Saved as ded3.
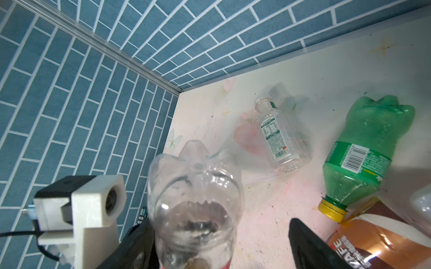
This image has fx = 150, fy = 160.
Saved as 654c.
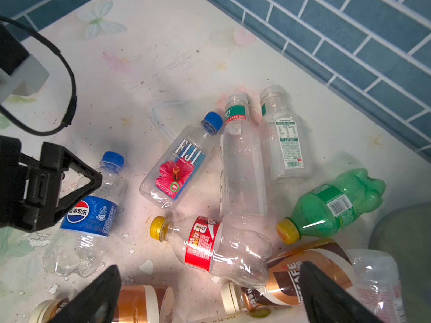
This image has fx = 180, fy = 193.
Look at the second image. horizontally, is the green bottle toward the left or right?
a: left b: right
b
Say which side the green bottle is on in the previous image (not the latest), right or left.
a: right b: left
a
